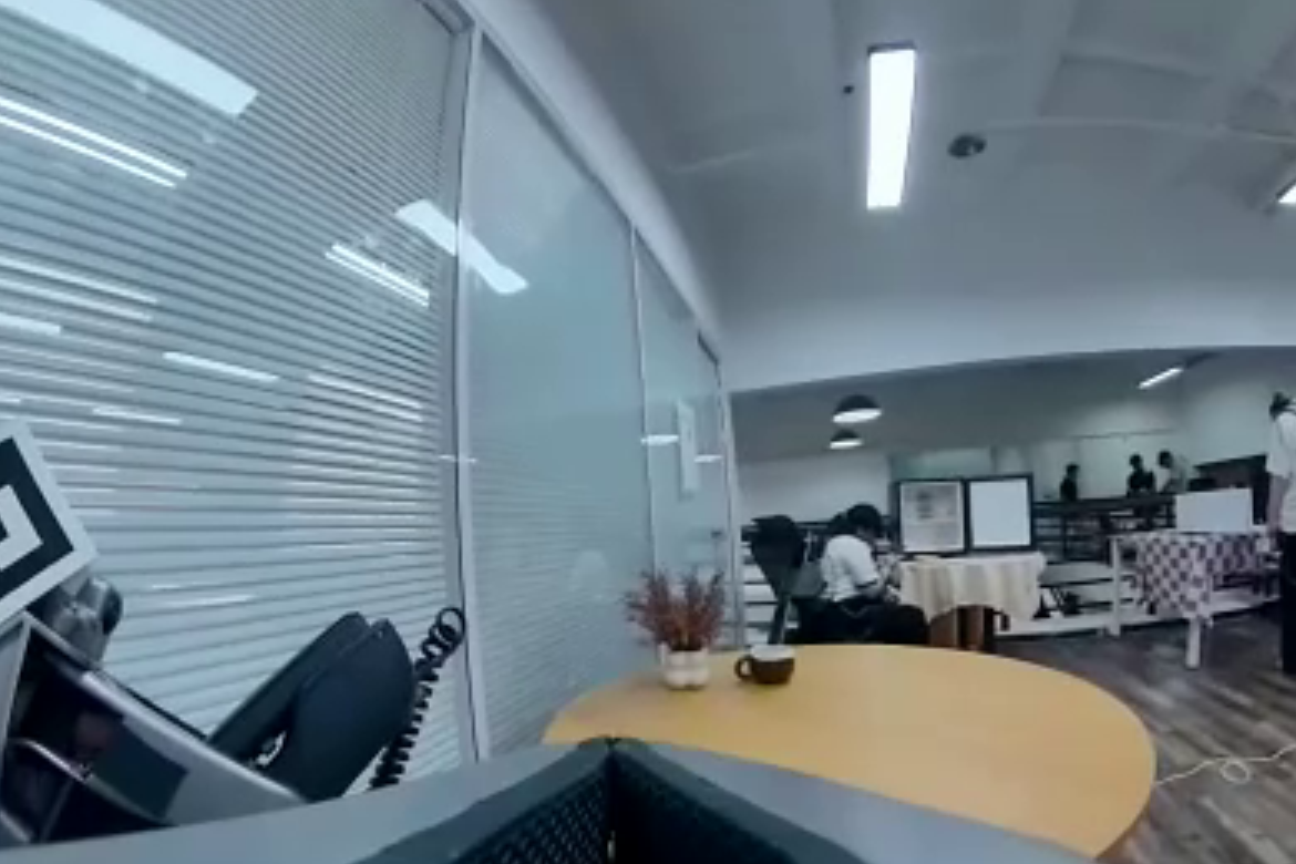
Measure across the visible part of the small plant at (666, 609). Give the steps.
Real span ~ 20.6 cm
Opposite edges: (625, 607), (722, 612)
Apparent span = sqrt((722 - 625)**2 + (612 - 607)**2) = 97 px
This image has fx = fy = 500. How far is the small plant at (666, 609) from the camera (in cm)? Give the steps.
Distance = focal length * real span / apparent span = 500 * 20.6 / 97 = 106.2 cm
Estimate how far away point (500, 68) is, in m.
1.121
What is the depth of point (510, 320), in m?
1.126
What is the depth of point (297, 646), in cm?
59.7
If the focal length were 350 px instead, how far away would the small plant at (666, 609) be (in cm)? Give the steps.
Distance = focal length * real span / apparent span = 350 * 20.6 / 97 = 74.3 cm
